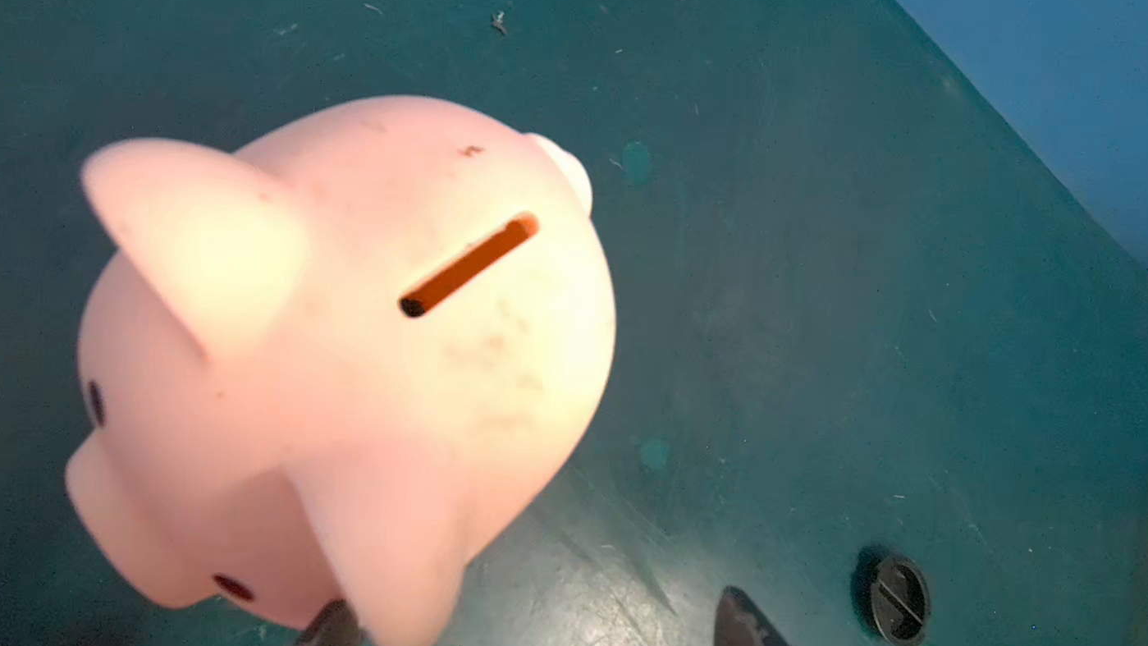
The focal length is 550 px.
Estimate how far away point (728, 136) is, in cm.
25.6
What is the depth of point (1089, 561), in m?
0.284
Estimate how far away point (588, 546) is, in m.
0.189
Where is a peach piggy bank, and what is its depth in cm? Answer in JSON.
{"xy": [348, 334], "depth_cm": 8.4}
